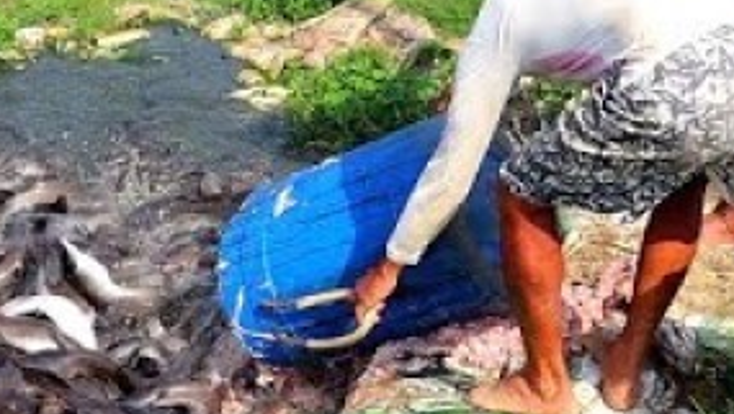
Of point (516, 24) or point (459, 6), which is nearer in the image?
point (516, 24)

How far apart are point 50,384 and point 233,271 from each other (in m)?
1.06

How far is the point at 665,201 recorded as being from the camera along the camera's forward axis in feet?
19.2

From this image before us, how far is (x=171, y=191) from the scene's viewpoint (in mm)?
9774

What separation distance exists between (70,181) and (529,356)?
15.6 ft

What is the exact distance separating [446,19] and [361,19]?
67 cm

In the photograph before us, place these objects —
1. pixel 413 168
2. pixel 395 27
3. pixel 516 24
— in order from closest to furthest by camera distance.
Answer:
pixel 516 24 → pixel 413 168 → pixel 395 27

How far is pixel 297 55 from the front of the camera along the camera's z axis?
12046 mm

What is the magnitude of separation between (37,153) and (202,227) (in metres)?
2.18

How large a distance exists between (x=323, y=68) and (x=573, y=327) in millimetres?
5393

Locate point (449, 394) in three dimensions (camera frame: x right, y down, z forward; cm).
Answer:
(31, 72, 620)

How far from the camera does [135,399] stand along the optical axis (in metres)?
7.30

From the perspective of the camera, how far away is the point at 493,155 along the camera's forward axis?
6.63 m

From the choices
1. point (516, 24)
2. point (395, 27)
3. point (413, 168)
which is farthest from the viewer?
point (395, 27)

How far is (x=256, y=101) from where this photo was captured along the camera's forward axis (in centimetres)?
1150

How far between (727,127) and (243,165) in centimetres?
545

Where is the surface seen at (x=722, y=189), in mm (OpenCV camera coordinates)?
(1455, -80, 6711)

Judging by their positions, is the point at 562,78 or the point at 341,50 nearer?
the point at 562,78

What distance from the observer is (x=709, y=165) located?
18.5ft

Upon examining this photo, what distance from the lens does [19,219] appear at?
876cm

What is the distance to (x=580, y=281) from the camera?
6966 mm

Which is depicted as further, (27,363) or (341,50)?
(341,50)

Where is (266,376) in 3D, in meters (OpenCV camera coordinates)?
(-0.46, 0.78, 7.31)
